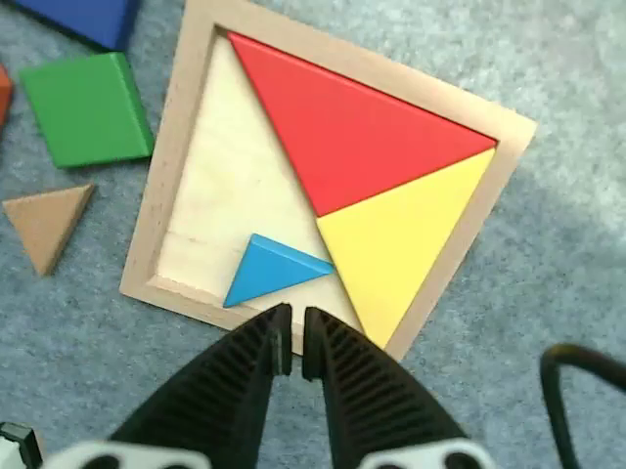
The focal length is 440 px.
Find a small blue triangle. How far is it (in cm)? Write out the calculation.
Pixel: (268, 273)
Edges: (262, 237), (279, 289)
Size in pixels = √((279 - 262)² + (289 - 237)²) = 55 px
Actual size ≈ 2.2 cm
Distance = focal length · actual size / size in pixels = 440 · 2.2 / 55 = 17.6 cm
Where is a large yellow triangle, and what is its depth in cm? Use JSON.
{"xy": [401, 244], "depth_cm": 16.8}
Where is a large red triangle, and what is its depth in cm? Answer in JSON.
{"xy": [353, 138], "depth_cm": 15.3}
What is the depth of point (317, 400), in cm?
21.0
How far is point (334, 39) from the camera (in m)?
0.142
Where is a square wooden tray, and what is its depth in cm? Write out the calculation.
Pixel: (165, 155)
Edges: (157, 138), (470, 244)
Size in pixels = √((470 - 157)² + (244 - 138)²) = 330 px
Actual size ≈ 12.1 cm
Distance = focal length · actual size / size in pixels = 440 · 12.1 / 330 = 16.1 cm
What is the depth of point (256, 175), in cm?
16.5
